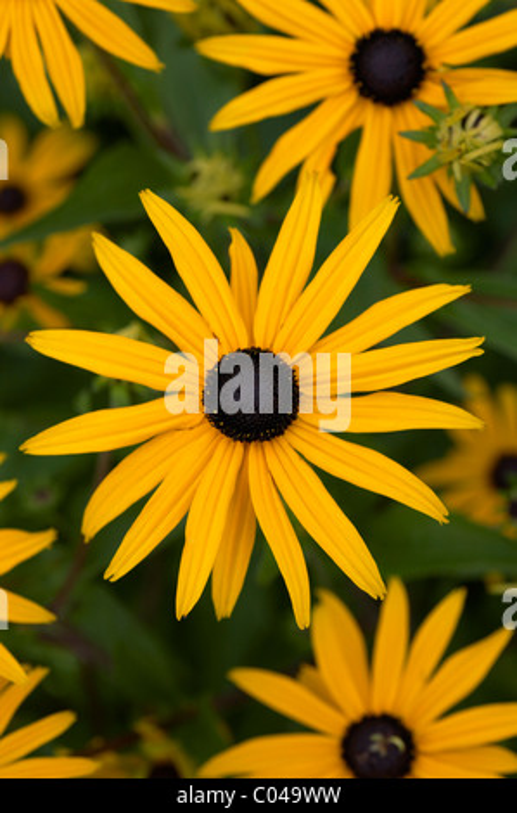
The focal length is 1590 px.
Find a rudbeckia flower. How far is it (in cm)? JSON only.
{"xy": [268, 417], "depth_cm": 24.4}
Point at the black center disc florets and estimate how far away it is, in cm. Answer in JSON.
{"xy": [251, 395], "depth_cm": 24.0}
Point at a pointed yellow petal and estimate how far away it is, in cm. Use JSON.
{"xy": [279, 535], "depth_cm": 23.9}
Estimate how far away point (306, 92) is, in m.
0.27
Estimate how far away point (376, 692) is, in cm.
29.3
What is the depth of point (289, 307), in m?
0.25
